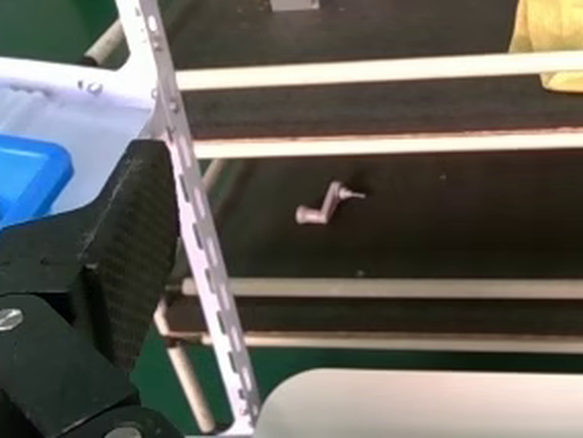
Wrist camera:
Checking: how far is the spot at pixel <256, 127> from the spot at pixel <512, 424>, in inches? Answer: 23.0
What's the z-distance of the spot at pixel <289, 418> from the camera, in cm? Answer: 78.1
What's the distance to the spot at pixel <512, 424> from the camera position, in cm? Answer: 73.1
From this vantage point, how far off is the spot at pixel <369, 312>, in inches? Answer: 53.5
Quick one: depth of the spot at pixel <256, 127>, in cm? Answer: 118.8
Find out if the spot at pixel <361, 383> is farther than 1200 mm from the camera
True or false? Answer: false
